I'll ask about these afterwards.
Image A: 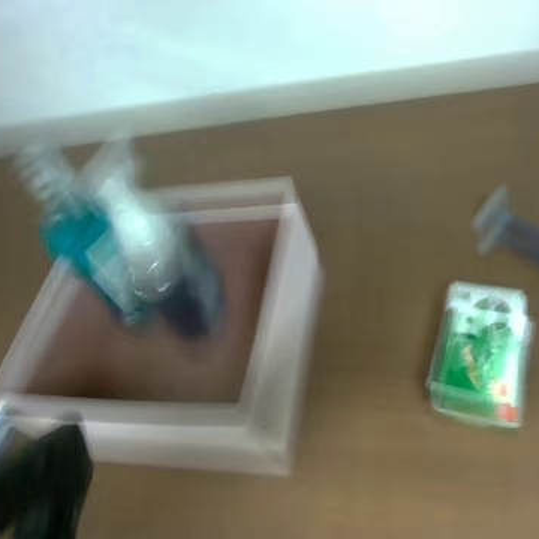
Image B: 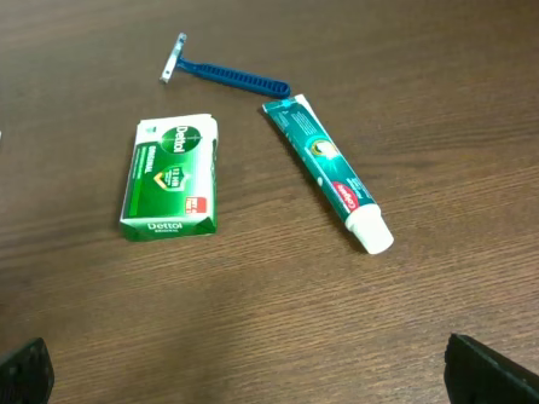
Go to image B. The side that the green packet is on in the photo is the left.
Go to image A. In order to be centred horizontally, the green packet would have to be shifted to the left.
